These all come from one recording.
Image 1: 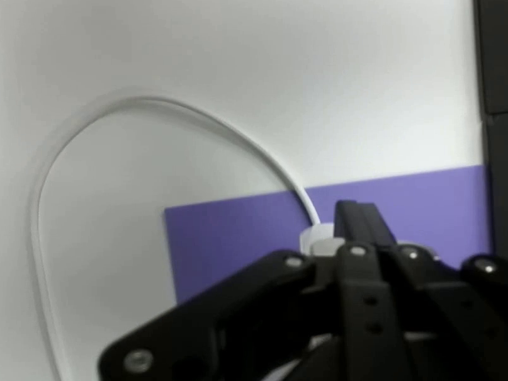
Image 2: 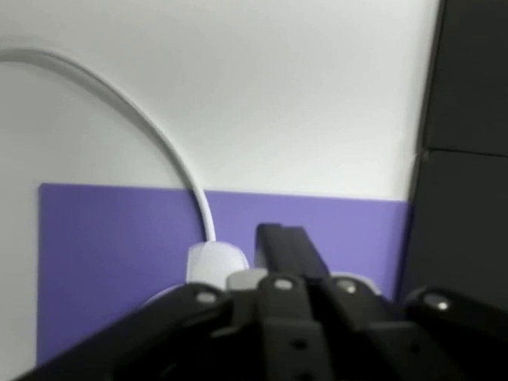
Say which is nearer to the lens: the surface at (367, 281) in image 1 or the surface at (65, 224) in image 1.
The surface at (367, 281) in image 1, I think.
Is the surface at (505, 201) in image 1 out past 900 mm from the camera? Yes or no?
no
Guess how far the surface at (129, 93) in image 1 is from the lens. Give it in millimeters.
363 mm or so.
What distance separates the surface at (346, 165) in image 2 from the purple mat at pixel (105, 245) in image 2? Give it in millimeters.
roughly 173 mm
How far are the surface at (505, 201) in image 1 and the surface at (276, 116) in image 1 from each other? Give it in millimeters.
186 mm
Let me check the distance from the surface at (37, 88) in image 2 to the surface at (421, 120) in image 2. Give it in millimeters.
About 256 mm, straight-line.
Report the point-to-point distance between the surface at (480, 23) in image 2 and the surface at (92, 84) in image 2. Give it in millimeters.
My estimate is 254 mm.
